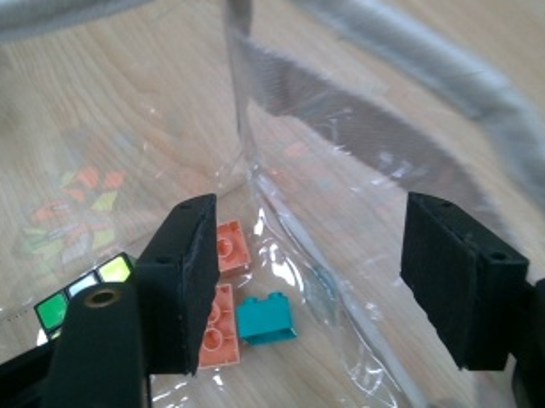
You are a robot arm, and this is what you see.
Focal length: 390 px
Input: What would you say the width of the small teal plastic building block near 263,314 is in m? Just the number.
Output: 0.031
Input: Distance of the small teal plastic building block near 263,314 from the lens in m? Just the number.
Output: 0.226
